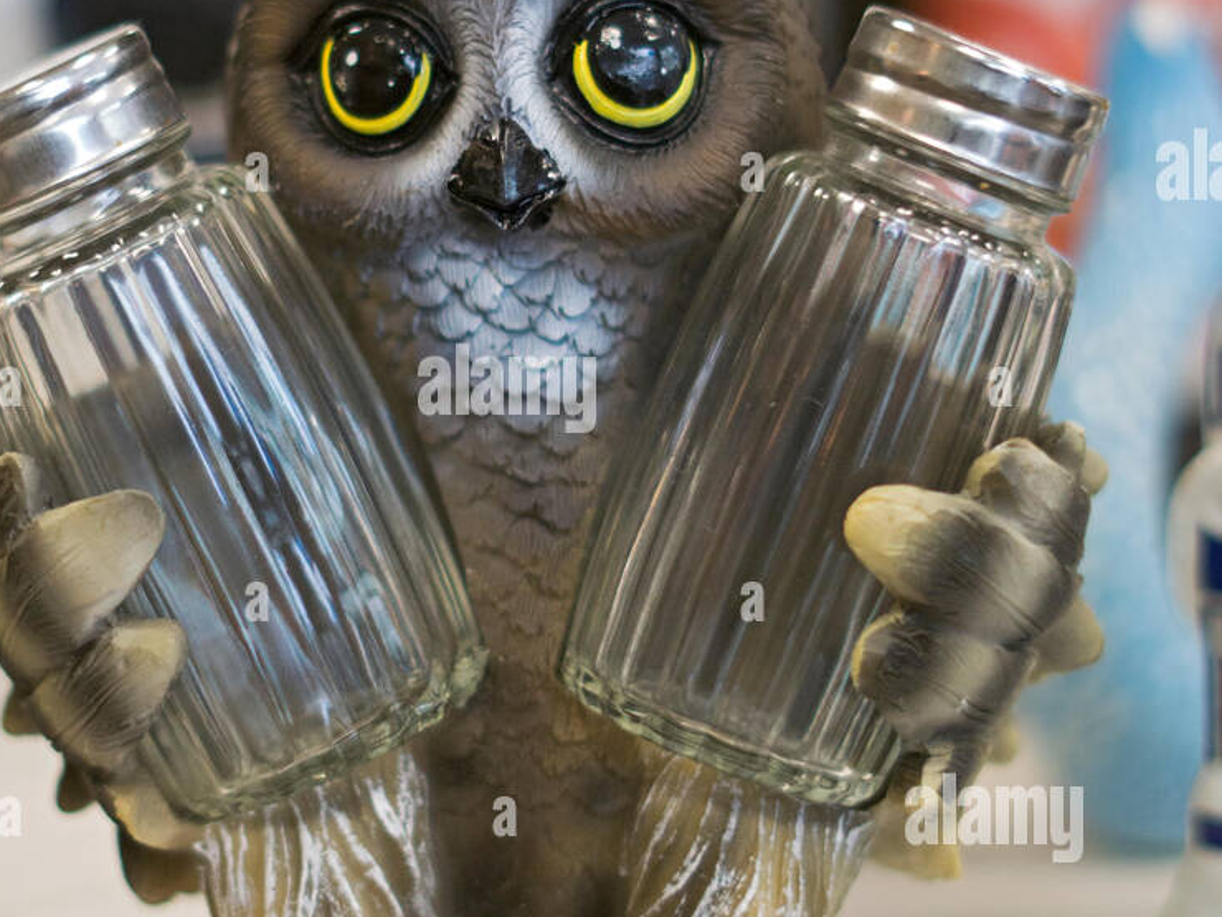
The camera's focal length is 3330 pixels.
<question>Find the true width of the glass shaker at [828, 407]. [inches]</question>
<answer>1.6 in</answer>
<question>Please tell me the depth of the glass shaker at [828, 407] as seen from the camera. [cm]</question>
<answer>42.5 cm</answer>
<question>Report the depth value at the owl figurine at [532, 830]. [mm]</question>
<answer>453 mm</answer>
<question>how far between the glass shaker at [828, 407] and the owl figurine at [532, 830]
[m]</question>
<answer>0.074 m</answer>
